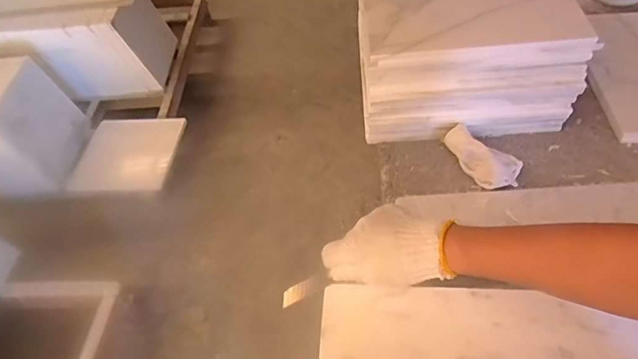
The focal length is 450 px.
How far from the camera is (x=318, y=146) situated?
176.2cm

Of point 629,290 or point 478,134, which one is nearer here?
point 629,290

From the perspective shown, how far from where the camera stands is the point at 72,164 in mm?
1607

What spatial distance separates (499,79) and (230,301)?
1.044m

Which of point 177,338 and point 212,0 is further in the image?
point 212,0

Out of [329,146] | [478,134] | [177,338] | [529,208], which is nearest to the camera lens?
[529,208]

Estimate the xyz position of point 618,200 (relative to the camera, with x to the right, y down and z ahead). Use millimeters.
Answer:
(411, 28, 569)

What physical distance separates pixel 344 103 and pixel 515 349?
4.690ft

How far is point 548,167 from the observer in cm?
61.9

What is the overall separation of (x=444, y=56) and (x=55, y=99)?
1368mm

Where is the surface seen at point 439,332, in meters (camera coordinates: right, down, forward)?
(0.126, 0.159, 0.457)

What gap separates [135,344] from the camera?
1259 mm

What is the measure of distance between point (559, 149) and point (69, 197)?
1.379 meters

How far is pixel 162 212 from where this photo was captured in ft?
4.950

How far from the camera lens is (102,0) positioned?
5.267 feet

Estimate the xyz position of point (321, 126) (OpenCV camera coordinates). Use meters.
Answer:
(0.017, -0.212, 1.795)

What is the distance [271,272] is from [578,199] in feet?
3.263

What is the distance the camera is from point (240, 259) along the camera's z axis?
55.86 inches

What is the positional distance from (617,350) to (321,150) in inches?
54.26

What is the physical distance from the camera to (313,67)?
6.539 ft

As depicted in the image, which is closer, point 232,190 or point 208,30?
point 232,190

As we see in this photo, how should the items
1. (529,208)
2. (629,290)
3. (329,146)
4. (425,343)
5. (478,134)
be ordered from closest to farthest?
(629,290)
(425,343)
(529,208)
(478,134)
(329,146)

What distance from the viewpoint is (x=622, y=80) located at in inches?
26.89
